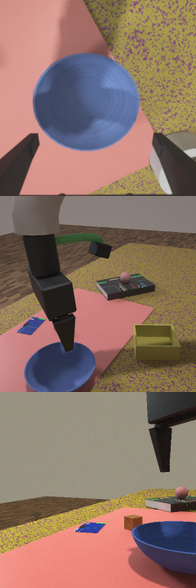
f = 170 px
(1) How far back is the spot at (56,158) relative to the spot at (116,119), as seen by the camera?
Solution: about 4.3 cm
(2) Where along the depth axis is the bowl seen at (85,102), counting from the camera?
Solution: about 27.9 cm
(3) Can you measure the bowl seen at (85,102) to the spot at (56,158)?
Solution: about 12.9 cm
(4) Looking at this photo, what's the depth of the spot at (116,23)?
Solution: about 24.6 cm
